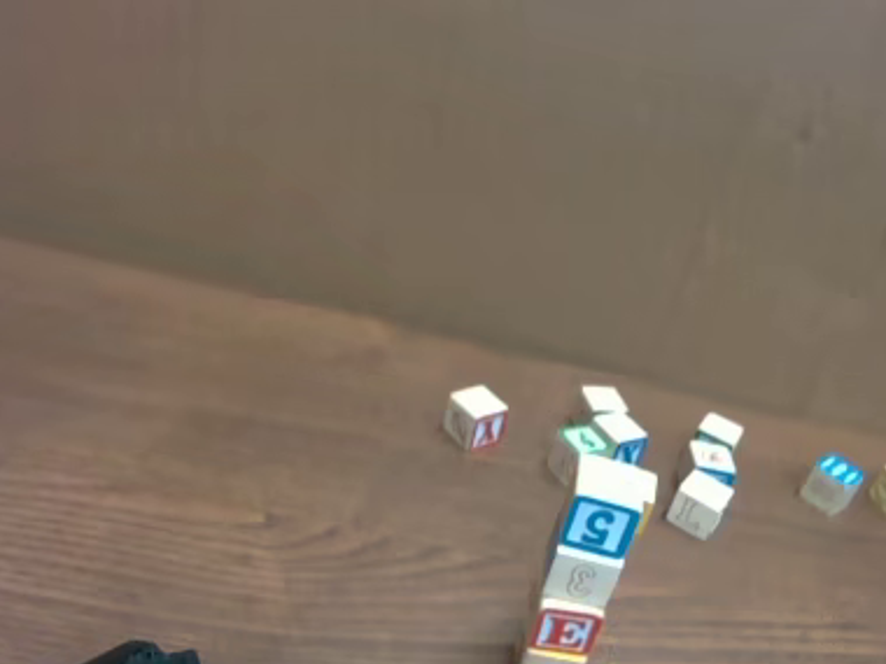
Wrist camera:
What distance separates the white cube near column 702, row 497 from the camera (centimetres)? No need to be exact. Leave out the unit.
50
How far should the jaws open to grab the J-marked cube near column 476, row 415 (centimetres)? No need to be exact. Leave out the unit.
4
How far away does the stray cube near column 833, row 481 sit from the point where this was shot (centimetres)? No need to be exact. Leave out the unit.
56
